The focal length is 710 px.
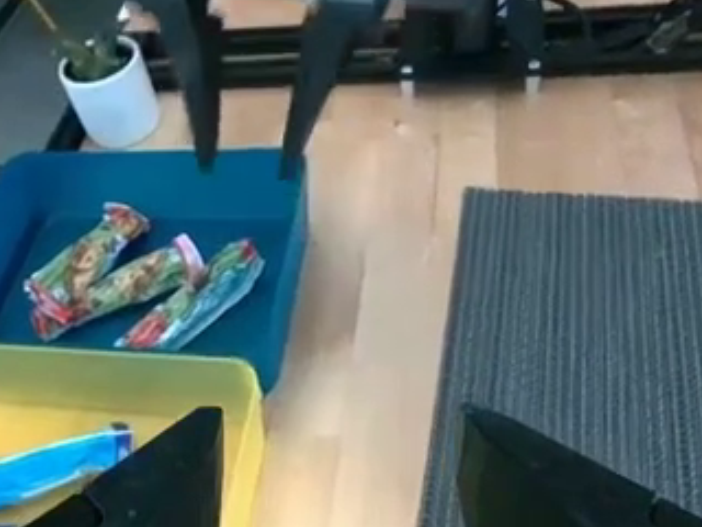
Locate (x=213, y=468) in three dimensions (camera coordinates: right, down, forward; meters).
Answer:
(-0.018, 0.027, 0.089)

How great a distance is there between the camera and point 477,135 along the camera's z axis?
2.101 ft

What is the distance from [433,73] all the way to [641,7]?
0.196m

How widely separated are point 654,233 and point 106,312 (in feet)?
1.336

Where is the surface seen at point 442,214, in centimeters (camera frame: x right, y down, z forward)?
(6.9, -3.8, 58.1)

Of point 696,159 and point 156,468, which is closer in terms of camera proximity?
point 156,468

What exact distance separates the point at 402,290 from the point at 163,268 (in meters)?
0.178

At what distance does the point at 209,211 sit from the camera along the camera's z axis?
0.590 metres

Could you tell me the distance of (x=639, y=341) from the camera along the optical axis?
0.488 metres

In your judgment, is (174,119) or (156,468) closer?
(156,468)

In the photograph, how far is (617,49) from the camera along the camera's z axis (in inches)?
26.34

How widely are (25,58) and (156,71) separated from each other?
2.072 meters

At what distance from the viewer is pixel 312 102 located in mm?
324

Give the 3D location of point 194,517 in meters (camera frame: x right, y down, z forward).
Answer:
(-0.018, 0.030, 0.080)

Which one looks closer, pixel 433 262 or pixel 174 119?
pixel 433 262

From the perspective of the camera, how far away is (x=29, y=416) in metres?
0.475

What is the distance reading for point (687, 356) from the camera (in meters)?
0.478

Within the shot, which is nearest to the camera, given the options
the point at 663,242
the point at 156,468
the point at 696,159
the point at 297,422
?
the point at 156,468

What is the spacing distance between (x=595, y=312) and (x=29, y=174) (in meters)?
0.451

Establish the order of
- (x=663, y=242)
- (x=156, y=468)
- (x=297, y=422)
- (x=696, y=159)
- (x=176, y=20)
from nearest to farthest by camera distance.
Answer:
(x=156, y=468)
(x=176, y=20)
(x=297, y=422)
(x=663, y=242)
(x=696, y=159)

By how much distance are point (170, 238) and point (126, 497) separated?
0.529 m

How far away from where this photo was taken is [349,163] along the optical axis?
2.063 feet

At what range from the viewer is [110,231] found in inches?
21.57
